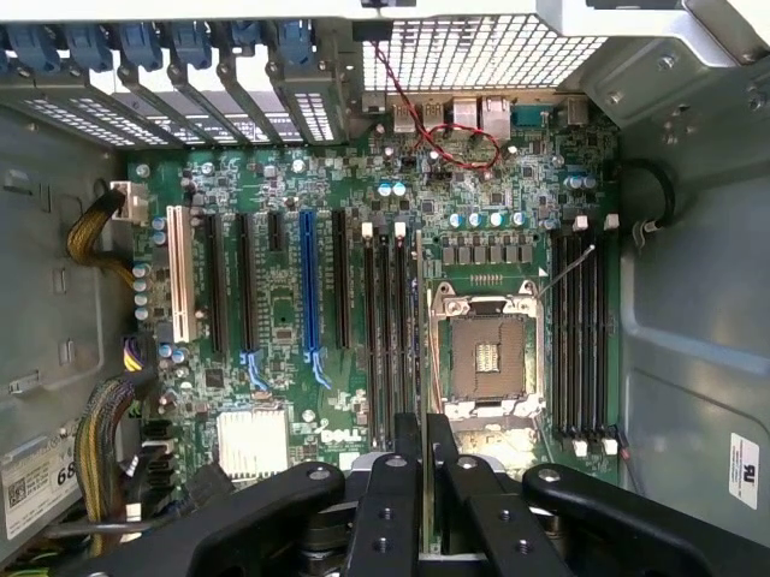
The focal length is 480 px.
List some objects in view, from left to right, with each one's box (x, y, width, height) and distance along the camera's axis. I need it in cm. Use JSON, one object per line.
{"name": "black cable", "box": [43, 512, 136, 28], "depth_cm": 23.7}
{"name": "black yellow cable bundle", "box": [67, 189, 67, 97], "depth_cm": 23.9}
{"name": "black yellow cable bundle", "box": [75, 377, 61, 180], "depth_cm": 23.4}
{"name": "black cable", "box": [93, 178, 18, 19], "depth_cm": 28.8}
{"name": "black cable", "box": [99, 382, 36, 129], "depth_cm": 23.7}
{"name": "black yellow cable bundle", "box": [123, 338, 20, 35], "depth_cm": 27.6}
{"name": "black cable", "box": [125, 446, 41, 58], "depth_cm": 29.1}
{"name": "green motherboard", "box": [129, 114, 491, 369], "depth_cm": 31.4}
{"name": "metal CPU socket", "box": [451, 316, 75, 84], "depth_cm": 31.8}
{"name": "black cable", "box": [616, 426, 30, 70], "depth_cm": 31.2}
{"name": "black cable", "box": [621, 159, 55, 69], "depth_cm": 27.1}

